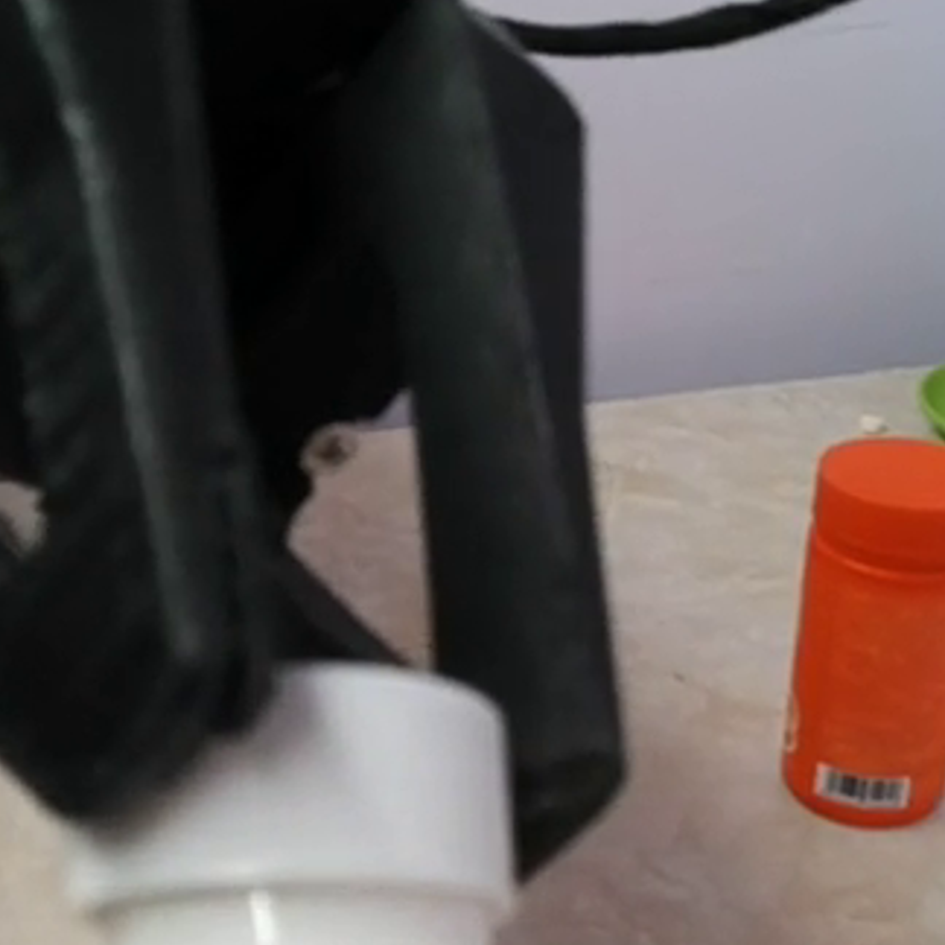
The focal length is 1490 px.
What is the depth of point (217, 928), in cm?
8.0
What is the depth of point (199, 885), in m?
0.08
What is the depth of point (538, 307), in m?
0.11
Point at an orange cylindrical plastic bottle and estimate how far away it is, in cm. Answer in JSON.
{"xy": [902, 508], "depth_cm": 38.0}
